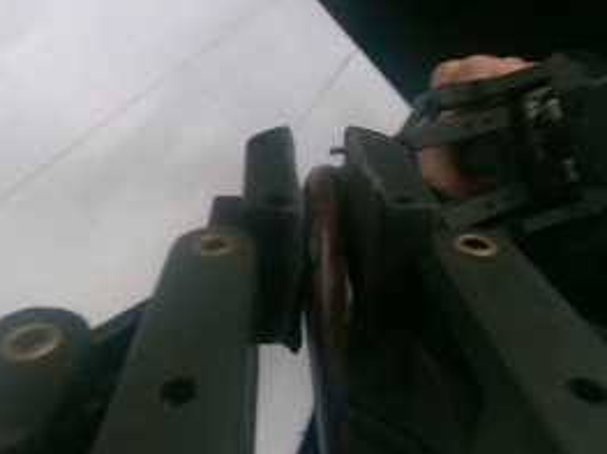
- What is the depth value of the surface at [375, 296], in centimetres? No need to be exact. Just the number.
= 9
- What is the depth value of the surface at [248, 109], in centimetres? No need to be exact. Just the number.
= 37
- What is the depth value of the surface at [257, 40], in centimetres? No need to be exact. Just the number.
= 42
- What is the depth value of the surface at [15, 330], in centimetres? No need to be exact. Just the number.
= 6
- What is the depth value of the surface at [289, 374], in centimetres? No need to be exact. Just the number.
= 30
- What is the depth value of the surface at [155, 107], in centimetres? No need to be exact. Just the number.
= 31
